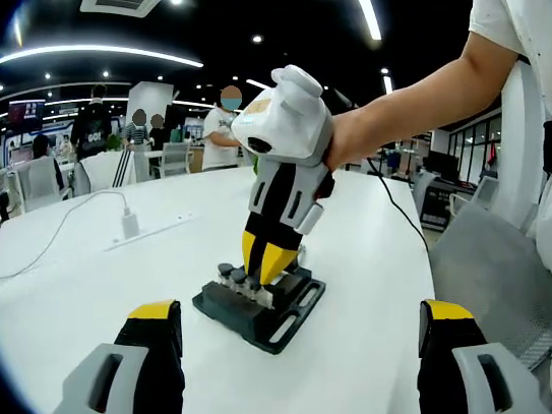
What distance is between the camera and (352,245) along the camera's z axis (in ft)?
1.504

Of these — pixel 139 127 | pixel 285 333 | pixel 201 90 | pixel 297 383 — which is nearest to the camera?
pixel 297 383

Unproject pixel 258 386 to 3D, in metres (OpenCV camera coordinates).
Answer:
(-0.021, 0.167, 0.150)

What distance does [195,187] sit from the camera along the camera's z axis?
897mm

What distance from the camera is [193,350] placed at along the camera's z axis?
0.182 m

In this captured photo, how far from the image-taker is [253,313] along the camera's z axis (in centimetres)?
19.8

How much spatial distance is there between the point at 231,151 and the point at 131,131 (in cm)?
302.0

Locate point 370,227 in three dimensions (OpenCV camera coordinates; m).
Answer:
(0.271, 0.058, 0.575)

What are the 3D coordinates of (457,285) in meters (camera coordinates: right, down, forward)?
(0.310, 0.135, 0.253)

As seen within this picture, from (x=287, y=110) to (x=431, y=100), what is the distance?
15.6cm

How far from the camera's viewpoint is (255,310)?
201 mm

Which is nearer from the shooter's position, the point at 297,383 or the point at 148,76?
the point at 297,383

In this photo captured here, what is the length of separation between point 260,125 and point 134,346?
15.6 cm

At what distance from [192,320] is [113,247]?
0.909ft

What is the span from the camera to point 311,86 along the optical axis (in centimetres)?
14.1

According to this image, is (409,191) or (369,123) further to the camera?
(409,191)

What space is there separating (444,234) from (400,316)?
0.932 ft

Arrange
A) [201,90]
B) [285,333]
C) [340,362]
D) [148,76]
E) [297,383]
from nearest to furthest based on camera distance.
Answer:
1. [297,383]
2. [340,362]
3. [285,333]
4. [148,76]
5. [201,90]

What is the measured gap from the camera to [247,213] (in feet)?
2.057

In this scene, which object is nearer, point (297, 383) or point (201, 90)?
point (297, 383)

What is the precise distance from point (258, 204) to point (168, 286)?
0.197 metres

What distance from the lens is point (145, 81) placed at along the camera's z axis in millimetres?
4510

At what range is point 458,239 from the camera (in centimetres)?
32.3
